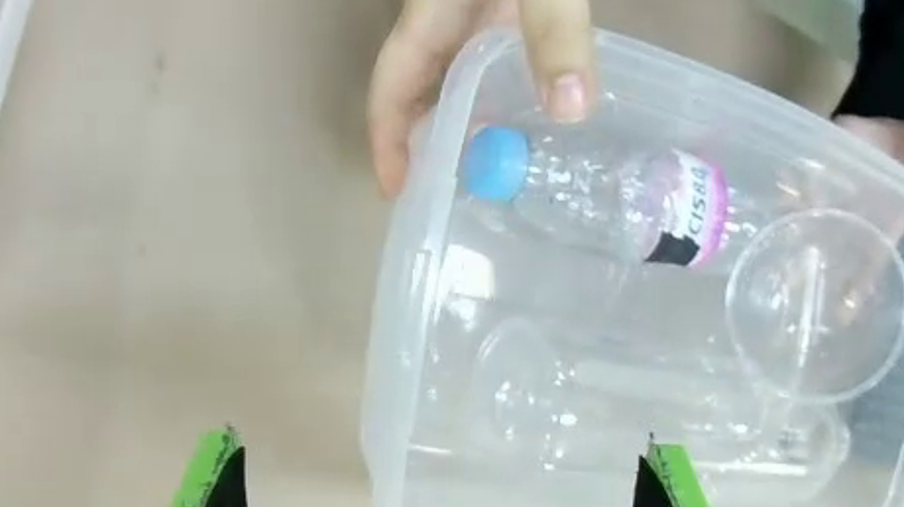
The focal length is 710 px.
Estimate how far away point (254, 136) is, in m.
0.354
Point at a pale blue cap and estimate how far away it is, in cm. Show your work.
Position in the image: (494, 162)
Edge pixels: (490, 198), (501, 126)
Size in pixels = sqrt((501 - 490)**2 + (198 - 126)**2) = 73 px
Real size ~ 3.1 cm
Distance from the camera = focal length * real size / size in pixels = 710 * 3.1 / 73 = 30.2 cm
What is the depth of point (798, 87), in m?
0.491
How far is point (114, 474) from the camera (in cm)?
33.7
